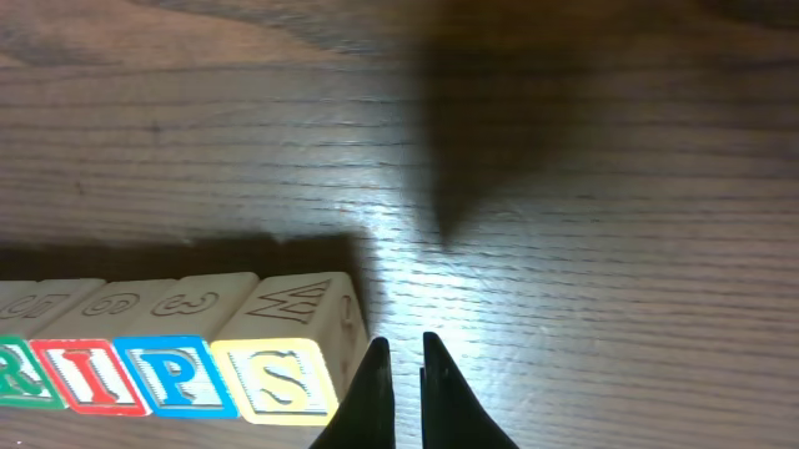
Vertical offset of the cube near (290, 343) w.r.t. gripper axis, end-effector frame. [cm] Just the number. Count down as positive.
-0.4
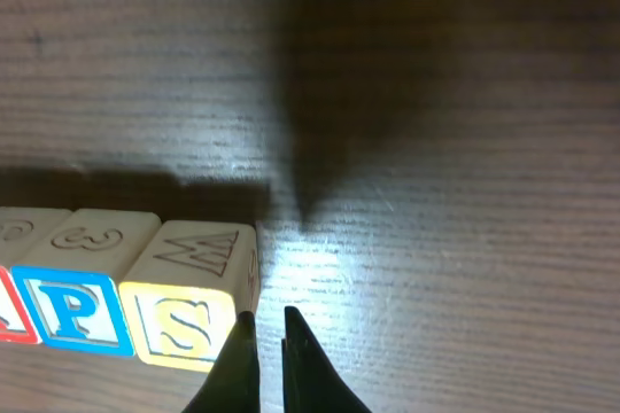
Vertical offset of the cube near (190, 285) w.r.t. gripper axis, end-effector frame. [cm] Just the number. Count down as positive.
-1.7
